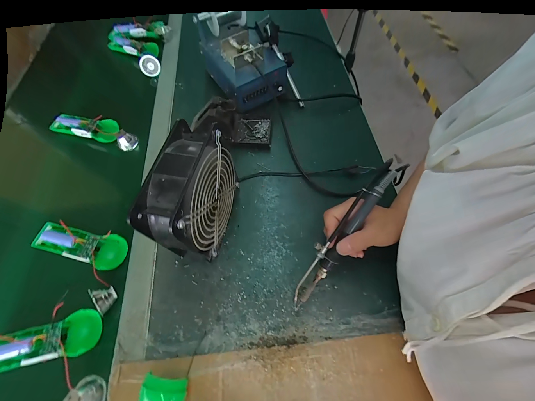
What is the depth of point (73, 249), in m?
0.35
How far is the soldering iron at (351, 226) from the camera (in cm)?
28.9
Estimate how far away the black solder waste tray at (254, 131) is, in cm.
46.3
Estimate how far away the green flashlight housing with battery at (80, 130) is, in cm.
46.3
